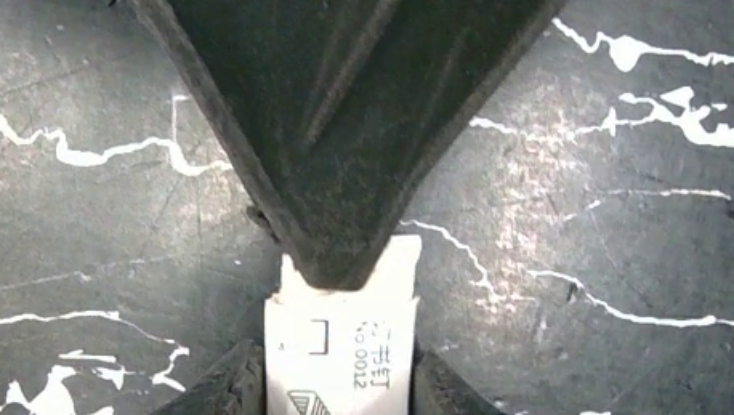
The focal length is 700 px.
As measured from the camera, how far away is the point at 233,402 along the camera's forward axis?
10.5 cm

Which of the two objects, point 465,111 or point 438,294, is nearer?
point 465,111

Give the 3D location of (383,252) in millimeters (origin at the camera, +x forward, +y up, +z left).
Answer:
(132, -9, -3)

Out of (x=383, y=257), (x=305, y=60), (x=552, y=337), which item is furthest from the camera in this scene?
(x=552, y=337)

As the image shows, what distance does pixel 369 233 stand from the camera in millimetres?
126

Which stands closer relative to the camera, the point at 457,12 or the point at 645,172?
the point at 457,12

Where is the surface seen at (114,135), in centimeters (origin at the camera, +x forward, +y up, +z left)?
(14.7, 1.5, 5.3)

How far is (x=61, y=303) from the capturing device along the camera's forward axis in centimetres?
14.6

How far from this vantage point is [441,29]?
0.110 m

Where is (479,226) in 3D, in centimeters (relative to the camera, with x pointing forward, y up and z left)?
(15.2, -0.4, -2.4)

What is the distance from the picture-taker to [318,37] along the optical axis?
0.104 m

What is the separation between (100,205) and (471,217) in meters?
0.080

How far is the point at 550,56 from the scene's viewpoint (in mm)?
153

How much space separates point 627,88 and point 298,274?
0.271ft

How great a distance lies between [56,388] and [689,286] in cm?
14.1

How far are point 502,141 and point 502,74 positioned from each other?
0.043 m

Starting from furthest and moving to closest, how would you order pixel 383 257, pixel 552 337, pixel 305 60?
pixel 552 337 > pixel 383 257 > pixel 305 60

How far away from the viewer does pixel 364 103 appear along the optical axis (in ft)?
0.369

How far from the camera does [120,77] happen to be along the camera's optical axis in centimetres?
14.7

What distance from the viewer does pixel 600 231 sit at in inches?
6.05

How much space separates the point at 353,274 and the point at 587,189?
0.059m

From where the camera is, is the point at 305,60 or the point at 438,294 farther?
the point at 438,294

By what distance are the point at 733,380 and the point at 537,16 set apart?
10.3cm
